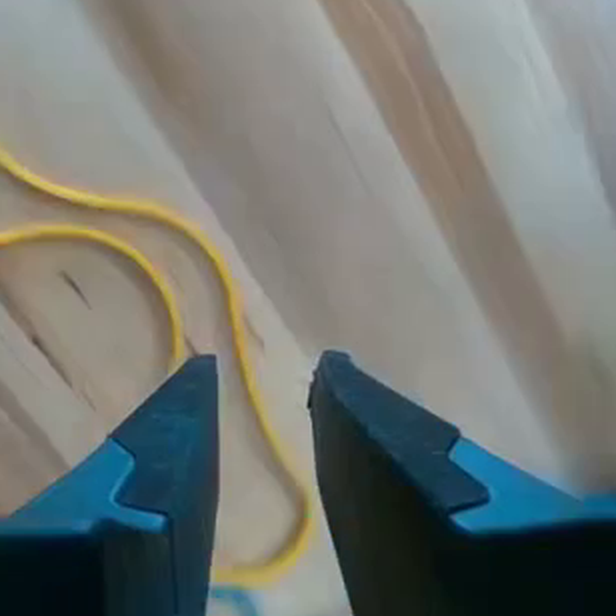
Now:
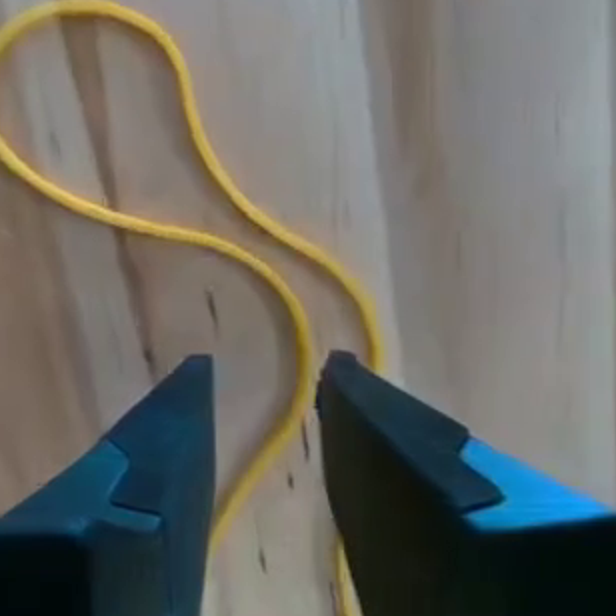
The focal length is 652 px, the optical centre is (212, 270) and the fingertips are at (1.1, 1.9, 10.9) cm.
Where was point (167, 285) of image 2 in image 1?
[24, 278]
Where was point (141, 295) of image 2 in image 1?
[6, 294]
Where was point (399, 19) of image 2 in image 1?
out of view
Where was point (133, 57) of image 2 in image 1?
out of view
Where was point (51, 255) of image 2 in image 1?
out of view
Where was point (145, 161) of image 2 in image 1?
out of view
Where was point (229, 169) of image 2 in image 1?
[33, 168]
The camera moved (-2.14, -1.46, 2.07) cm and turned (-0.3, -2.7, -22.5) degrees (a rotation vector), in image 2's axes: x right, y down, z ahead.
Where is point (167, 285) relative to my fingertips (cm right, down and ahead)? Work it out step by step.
Same point in image 1: (24, 278)
Lens distortion: small
With the camera's turn undone = (24, 278) rotated by (0.3, 2.7, 22.5) degrees = (68, 209)
Parallax in x = 68 - 167 = -99 px
Pixels from centre = 68 - 212 = -144 px
Depth = (focal length * move right - pixels from centre * move ahead) / parallax = (652 * (-2.14) - (-144) * 2.07) / (-99) = (-1395.28 - (-298.08)) / (-99) = -1097.2 / (-99) = 11.1 cm
Right of the camera = (x - centre x) * depth / focal length = (167 - 212) * 11.1 / 652 = -0.8 cm
Down from the camera = (y - centre y) * depth / focal length = (285 - 270) * 11.1 / 652 = 0.3 cm
From the fingertips = (right, down, depth) - fingertips = (-0.8, 0.3, 11.1) - (1.1, 1.9, 10.9) = (-1.9, -1.6, 0.2) cm
Between the fingers? maybe
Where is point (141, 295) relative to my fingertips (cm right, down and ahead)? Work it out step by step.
Same point in image 1: (6, 294)
Lens distortion: small
With the camera's turn undone = (6, 294) rotated by (0.3, 2.7, 22.5) degrees = (46, 217)
Parallax in x = 46 - 141 = -95 px
Pixels from centre = 46 - 212 = -166 px
Depth = (focal length * move right - pixels from centre * move ahead) / parallax = (652 * (-2.14) - (-166) * 2.07) / (-95) = (-1395.28 - (-343.62)) / (-95) = -1051.66 / (-95) = 11.1 cm
Right of the camera = (x - centre x) * depth / focal length = (141 - 212) * 11.1 / 652 = -1.2 cm
Down from the camera = (y - centre y) * depth / focal length = (295 - 270) * 11.1 / 652 = 0.4 cm
From the fingertips = (right, down, depth) - fingertips = (-1.2, 0.4, 11.1) - (1.1, 1.9, 10.9) = (-2.3, -1.5, 0.2) cm
Between the fingers? maybe
